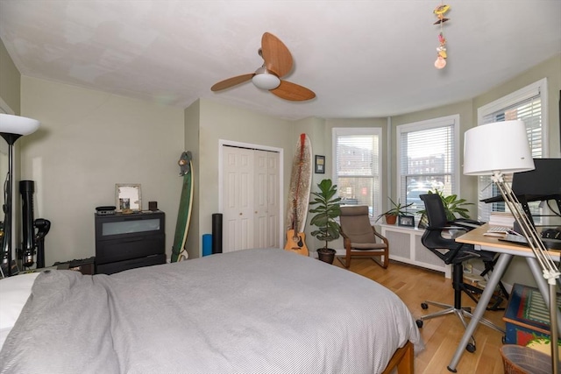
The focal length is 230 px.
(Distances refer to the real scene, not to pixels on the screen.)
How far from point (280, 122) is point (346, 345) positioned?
3787mm

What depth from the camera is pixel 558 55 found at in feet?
7.13

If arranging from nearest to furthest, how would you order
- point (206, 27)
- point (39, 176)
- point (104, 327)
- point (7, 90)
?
point (104, 327), point (206, 27), point (7, 90), point (39, 176)

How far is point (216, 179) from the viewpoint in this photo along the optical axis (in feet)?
11.4

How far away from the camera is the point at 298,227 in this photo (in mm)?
3924

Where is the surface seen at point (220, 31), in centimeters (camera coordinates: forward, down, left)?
(183, -125, 48)

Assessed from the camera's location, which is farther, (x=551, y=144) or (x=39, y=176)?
(x=39, y=176)

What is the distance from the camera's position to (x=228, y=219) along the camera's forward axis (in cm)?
366

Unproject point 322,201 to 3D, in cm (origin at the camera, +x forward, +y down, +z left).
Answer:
(385, 25, -70)

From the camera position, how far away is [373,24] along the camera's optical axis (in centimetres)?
176

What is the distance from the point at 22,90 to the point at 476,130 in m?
4.27

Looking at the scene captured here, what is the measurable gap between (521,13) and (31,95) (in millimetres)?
4719

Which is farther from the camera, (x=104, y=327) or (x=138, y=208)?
(x=138, y=208)

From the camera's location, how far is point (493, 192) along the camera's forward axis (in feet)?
9.95

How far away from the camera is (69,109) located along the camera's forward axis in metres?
2.84

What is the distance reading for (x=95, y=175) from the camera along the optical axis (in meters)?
3.03

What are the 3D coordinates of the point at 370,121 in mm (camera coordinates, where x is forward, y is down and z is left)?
(4297, -1242, -1697)

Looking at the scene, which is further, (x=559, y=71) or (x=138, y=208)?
(x=138, y=208)

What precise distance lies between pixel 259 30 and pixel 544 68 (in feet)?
9.45

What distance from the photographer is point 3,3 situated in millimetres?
1563

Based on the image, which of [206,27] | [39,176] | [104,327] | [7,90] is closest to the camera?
[104,327]

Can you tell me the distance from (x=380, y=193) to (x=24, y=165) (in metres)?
5.08

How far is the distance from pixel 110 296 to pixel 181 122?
9.98ft
